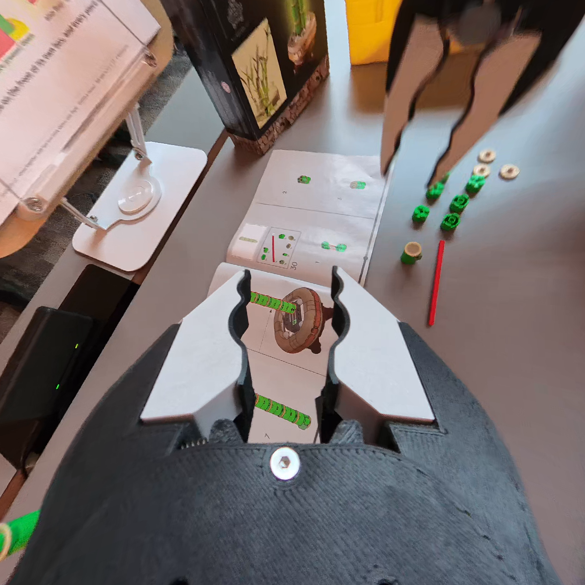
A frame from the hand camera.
Operator: What is the distance between the camera and pixel column 179, row 55? Measure in centimeters.
Robot: 187.7
Operator: In terms of distance from the camera, by what margin does pixel column 571, row 474 exceed pixel column 144, row 574? Measure in centimeters.
Robot: 15.1
Operator: How far would I have to move to get from pixel column 202, row 285 to pixel column 564, row 538 in a straight line? Measure in centimeters.
Robot: 39.3
Operator: Is pixel column 564, row 538 more distant from the camera than 10 cm?
Robot: Yes.
Operator: Which is further into the scene, pixel column 521, row 436 or pixel column 529, row 168?
Robot: pixel column 529, row 168
Operator: Estimate the camera's range to pixel column 202, row 285. Measure in centimeters.
Robot: 32.0
Operator: how far pixel column 521, row 436 from pixel column 144, row 574
Measure in centimeters.
Robot: 27.9
